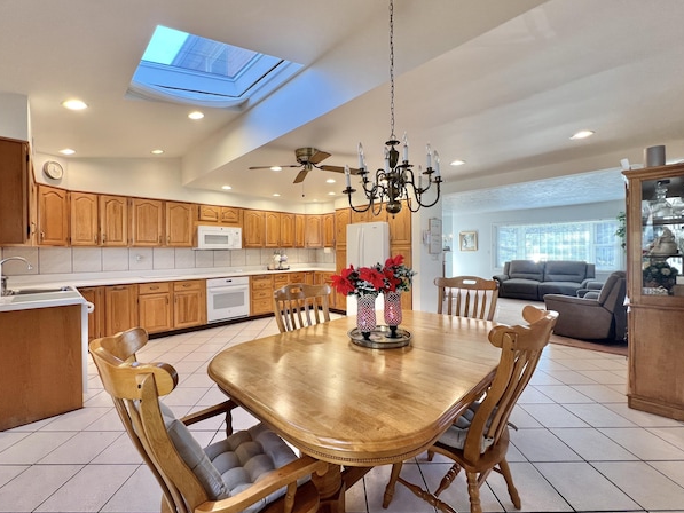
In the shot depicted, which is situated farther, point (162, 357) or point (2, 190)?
point (162, 357)

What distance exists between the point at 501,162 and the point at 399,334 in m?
3.06

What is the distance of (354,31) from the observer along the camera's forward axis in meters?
2.01

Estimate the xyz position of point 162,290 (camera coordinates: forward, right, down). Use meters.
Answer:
(4.46, -2.55, 0.48)

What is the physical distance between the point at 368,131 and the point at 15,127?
267 cm

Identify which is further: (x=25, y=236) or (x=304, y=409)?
(x=25, y=236)

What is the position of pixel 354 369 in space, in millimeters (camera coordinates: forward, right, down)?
(1402, 52, 492)

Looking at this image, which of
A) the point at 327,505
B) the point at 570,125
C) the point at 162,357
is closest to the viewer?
the point at 327,505

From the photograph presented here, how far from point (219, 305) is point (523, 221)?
26.7ft

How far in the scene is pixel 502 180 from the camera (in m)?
4.54

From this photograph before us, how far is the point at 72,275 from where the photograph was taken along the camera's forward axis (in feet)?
13.8

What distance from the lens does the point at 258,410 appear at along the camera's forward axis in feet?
3.54

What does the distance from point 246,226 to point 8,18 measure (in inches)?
169

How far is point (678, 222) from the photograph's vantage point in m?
2.53

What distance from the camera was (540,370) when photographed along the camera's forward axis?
3.32 m

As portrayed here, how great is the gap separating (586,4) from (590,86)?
0.85 metres

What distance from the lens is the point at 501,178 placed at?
4555 mm

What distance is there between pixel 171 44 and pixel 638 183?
3912 mm

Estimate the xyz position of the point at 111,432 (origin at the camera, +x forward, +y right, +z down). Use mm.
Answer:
(2174, -1592, 1213)

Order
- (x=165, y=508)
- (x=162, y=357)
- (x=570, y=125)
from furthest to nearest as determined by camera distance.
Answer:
(x=162, y=357) > (x=570, y=125) > (x=165, y=508)

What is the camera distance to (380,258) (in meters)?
5.16

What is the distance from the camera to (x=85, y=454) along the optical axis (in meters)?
1.93

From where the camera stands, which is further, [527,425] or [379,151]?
[379,151]
